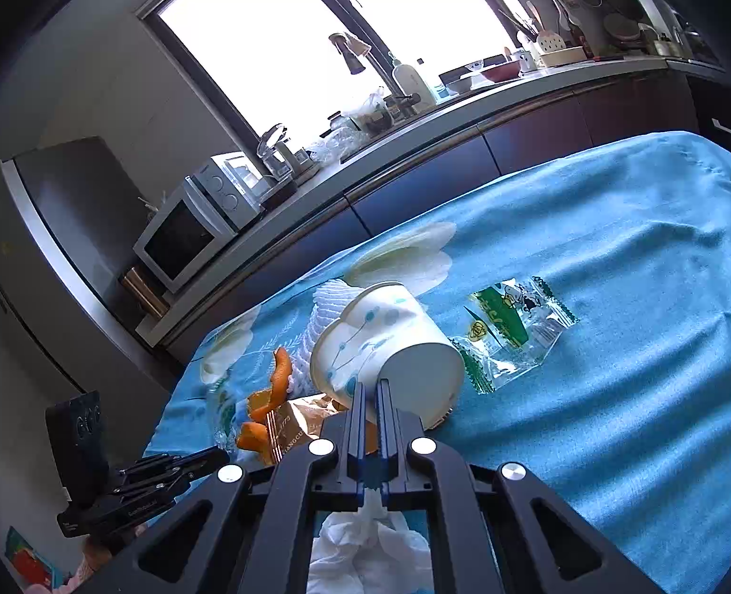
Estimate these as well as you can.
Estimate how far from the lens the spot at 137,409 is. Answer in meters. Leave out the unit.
0.763
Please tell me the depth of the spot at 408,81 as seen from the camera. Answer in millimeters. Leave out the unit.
844
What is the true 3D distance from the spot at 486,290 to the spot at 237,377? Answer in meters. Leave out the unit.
0.295
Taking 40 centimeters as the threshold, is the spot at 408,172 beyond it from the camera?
yes
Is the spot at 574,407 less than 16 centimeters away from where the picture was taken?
yes
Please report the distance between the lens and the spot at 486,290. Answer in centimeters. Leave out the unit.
20.0
